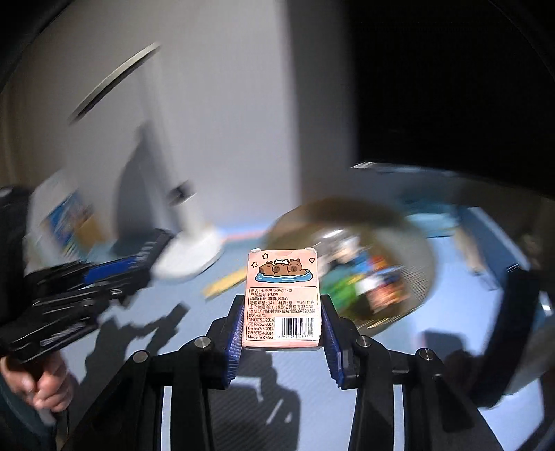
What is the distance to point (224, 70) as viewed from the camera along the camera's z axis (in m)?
0.282

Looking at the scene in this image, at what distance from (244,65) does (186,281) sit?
0.409 m

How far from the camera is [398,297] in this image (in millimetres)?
253

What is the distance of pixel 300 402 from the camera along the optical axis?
18.9 centimetres

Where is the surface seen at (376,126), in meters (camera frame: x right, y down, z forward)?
(0.141, -0.171, 0.251)

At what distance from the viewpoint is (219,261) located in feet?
1.293

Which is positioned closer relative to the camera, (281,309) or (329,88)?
(281,309)

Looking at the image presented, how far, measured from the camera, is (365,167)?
293 millimetres

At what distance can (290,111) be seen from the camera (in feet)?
1.099

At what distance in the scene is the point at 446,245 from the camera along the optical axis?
360mm

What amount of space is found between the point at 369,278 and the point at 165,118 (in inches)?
18.77

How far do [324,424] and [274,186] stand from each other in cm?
41.6

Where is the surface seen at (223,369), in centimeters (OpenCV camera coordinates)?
(-2.0, 4.5, 6.5)

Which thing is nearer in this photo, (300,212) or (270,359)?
(270,359)

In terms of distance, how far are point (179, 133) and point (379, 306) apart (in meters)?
0.463

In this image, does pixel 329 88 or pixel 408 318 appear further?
pixel 329 88

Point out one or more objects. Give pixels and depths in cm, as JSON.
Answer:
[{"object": "pink box", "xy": [282, 298], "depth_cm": 11.1}]

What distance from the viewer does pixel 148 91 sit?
0.959ft
